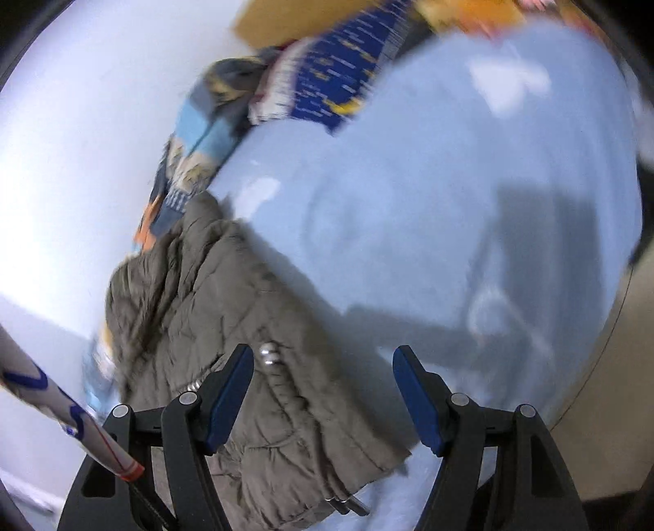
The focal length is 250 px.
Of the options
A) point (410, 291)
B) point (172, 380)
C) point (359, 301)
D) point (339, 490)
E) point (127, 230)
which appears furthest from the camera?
point (127, 230)

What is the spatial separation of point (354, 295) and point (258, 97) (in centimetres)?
75.5

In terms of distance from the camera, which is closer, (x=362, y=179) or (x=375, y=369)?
(x=375, y=369)

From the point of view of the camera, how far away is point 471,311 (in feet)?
0.403

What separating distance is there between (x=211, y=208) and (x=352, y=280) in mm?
335

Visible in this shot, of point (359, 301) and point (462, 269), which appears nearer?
point (462, 269)

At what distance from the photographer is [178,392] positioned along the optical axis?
0.765 feet

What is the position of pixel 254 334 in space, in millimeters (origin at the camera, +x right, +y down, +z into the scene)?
(-51, 39, 178)

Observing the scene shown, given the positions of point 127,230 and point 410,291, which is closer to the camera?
point 410,291

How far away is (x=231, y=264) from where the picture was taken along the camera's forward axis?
24.0 centimetres

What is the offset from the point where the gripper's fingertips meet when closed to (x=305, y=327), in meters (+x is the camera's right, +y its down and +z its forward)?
(-0.012, -0.006, 0.032)

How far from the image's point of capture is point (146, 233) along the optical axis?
0.718m

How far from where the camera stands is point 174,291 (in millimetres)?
355

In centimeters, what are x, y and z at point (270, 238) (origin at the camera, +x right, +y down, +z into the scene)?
(-6.0, -4.9, 28.3)

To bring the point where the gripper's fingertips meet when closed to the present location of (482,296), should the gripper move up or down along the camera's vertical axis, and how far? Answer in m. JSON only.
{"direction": "up", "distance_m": 0.028}

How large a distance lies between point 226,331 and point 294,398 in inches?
3.92

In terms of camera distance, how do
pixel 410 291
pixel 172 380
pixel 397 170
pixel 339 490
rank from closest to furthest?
pixel 339 490 → pixel 410 291 → pixel 397 170 → pixel 172 380

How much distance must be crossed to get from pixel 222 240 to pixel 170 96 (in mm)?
1123

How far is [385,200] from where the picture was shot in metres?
0.196

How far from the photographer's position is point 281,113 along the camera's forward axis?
0.528 metres

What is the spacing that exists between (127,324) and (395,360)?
1.460 ft

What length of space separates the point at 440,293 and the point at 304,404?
4.11 inches

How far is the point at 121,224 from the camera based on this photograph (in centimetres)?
95.6

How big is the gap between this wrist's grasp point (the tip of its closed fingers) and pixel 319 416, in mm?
41

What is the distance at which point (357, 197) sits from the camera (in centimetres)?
21.9

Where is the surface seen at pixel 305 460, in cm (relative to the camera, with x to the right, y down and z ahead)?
(-1.0, 10.4, 11.9)

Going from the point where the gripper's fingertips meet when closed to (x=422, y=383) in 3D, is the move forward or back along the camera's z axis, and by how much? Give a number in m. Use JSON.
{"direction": "back", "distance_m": 0.050}
